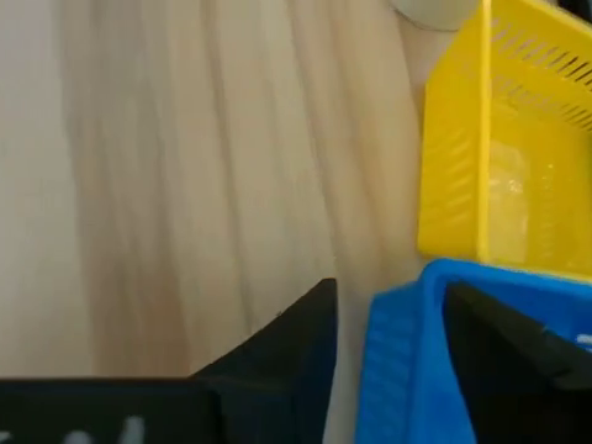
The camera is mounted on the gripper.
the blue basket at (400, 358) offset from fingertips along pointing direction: 0.9 cm
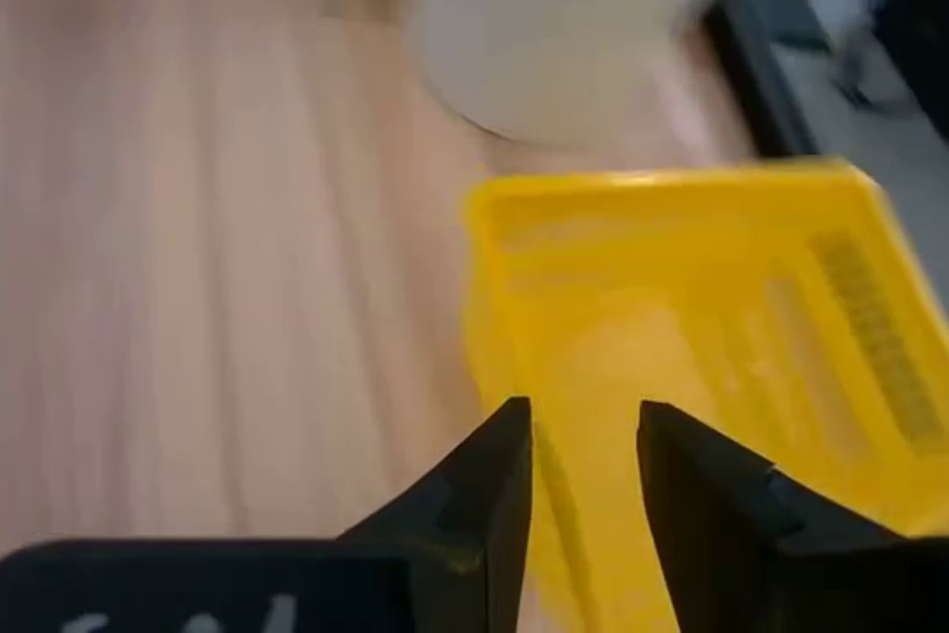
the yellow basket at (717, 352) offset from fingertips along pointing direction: 10.5 cm
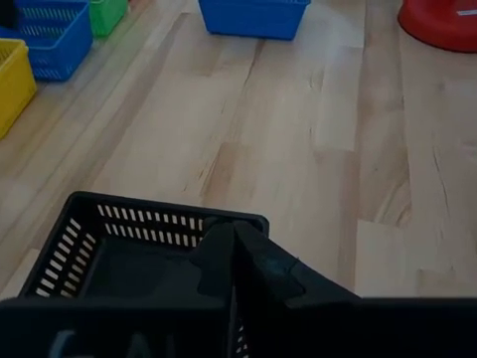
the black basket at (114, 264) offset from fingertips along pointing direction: 13.7 cm
